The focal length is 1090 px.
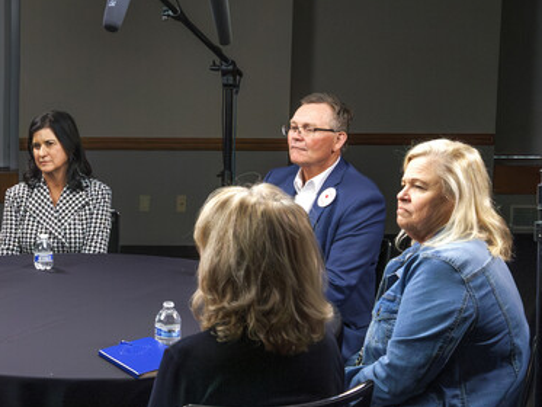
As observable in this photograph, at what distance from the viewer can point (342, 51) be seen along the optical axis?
22.6 ft

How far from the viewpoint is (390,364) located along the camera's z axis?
233cm

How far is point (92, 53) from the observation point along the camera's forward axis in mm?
6398

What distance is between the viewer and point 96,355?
2.32m

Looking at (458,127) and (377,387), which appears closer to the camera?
(377,387)

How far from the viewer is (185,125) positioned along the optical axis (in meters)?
6.58

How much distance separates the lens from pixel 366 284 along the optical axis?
126 inches

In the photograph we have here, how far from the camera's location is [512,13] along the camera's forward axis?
7.37 meters

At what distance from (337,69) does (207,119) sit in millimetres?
920

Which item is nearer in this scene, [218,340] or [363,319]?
[218,340]

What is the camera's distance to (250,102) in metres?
6.61

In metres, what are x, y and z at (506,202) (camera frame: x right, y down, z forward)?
(1.52, -0.01, 7.36)

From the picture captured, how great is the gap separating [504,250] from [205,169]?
4.22 metres

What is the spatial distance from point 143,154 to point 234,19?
0.98 meters

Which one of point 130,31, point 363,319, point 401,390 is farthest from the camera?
point 130,31

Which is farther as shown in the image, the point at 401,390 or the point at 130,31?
the point at 130,31

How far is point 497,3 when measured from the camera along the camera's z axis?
7.00 metres

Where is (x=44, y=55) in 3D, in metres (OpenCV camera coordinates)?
(-1.34, -0.87, 6.33)

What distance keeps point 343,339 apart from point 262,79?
3658mm

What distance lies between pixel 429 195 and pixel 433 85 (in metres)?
4.61

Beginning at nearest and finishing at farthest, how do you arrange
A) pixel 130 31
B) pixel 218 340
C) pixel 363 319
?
pixel 218 340
pixel 363 319
pixel 130 31

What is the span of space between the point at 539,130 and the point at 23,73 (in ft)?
10.9

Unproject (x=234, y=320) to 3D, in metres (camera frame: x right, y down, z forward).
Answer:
(-0.06, 0.20, 1.89)
